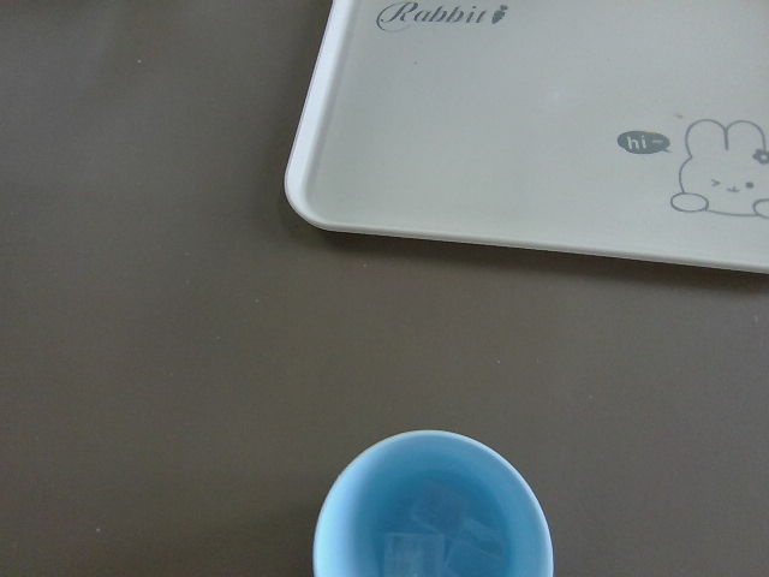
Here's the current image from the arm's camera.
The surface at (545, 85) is 0.0cm above the tabletop.
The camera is 28.2cm above the tabletop.
